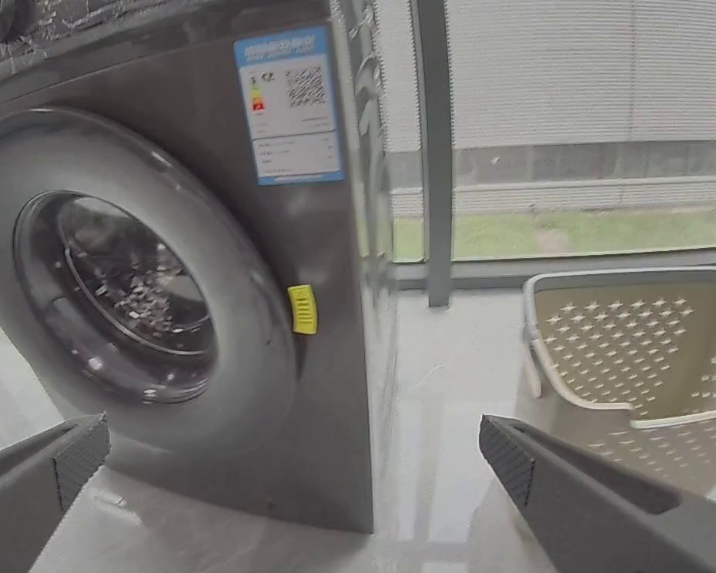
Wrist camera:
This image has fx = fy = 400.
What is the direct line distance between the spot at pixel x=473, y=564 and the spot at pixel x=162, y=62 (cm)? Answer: 76.0
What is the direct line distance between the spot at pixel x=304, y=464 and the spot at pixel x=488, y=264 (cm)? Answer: 84.6
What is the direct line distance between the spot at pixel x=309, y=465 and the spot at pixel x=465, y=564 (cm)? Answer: 31.4
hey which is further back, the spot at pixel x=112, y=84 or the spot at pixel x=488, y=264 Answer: spot at pixel x=488, y=264
